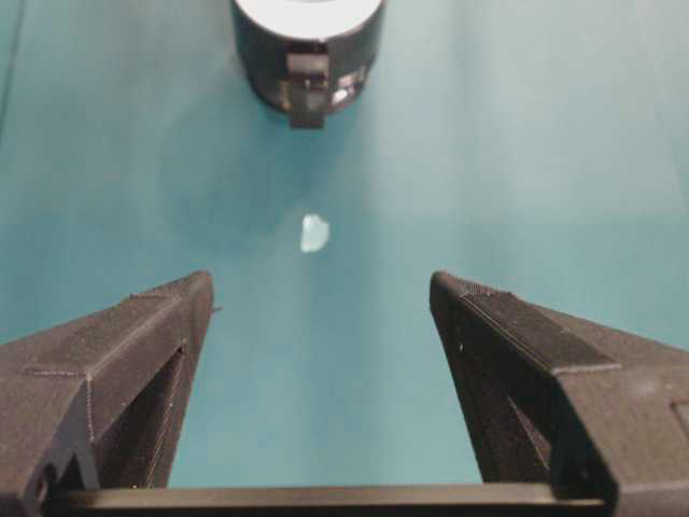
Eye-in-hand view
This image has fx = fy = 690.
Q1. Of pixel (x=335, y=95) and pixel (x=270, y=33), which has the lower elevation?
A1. pixel (x=335, y=95)

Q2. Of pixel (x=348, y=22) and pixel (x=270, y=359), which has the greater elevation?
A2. pixel (x=348, y=22)

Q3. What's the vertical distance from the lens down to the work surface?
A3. 297 millimeters

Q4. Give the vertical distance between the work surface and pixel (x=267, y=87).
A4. 19 millimeters

